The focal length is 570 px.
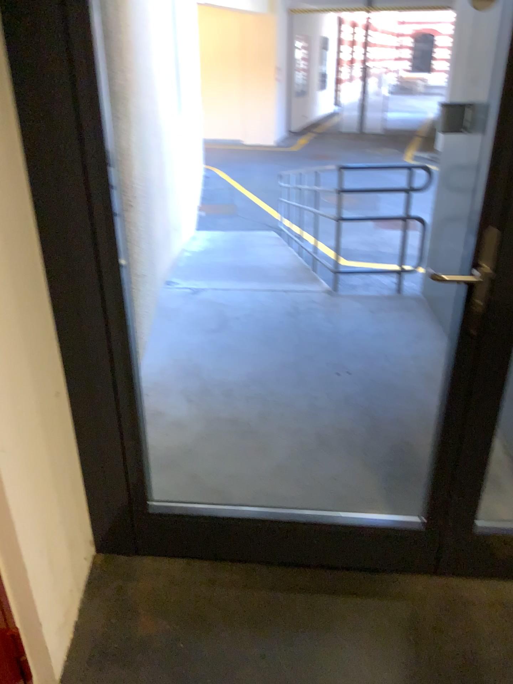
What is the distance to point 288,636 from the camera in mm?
1656

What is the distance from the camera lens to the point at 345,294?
3.94m

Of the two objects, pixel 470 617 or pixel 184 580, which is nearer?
pixel 470 617

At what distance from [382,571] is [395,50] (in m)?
2.85

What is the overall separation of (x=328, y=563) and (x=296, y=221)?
7.96 ft

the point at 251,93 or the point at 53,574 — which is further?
the point at 251,93

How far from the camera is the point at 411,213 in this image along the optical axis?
12.2 ft

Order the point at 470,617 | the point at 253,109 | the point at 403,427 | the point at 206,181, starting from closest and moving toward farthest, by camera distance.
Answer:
1. the point at 470,617
2. the point at 403,427
3. the point at 253,109
4. the point at 206,181

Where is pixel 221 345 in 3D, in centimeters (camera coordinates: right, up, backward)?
(-20, -6, -332)

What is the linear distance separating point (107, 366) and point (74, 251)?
347mm

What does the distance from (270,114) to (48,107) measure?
1758mm

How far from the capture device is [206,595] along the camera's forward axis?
178 centimetres

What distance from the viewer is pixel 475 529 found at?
182cm

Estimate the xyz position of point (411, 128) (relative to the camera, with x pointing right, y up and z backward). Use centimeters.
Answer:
(96, 126, -348)

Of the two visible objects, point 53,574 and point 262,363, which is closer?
point 53,574

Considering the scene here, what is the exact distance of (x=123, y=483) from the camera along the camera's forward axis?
1.83m

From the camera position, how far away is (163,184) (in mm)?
2664

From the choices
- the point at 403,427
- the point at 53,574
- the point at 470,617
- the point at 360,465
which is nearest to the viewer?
the point at 53,574

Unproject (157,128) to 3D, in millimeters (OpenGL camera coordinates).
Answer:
(-441, 931, -2564)

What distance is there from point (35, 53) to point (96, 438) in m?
1.06

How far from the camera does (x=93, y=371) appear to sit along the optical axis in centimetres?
163

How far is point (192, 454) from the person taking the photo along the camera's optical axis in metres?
2.42

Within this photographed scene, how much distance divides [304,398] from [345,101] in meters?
1.86
